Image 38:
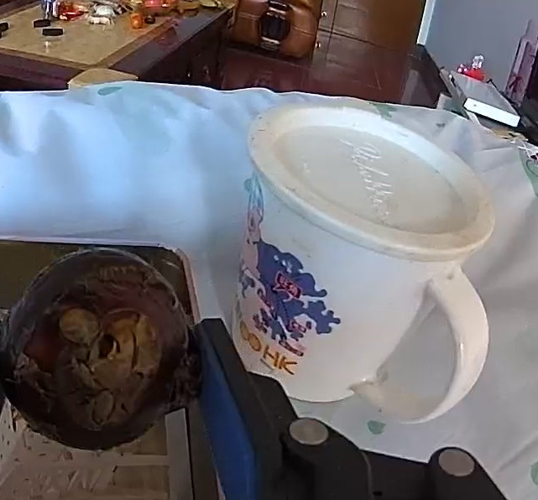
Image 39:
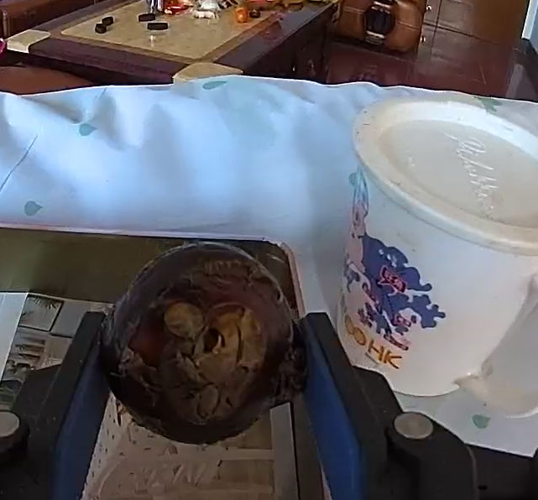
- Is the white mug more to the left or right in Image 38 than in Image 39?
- Left
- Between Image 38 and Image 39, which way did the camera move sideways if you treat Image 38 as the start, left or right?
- Left
